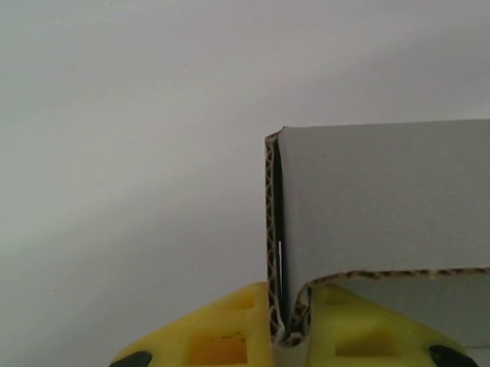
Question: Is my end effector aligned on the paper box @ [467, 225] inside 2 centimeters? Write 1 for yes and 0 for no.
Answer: 0

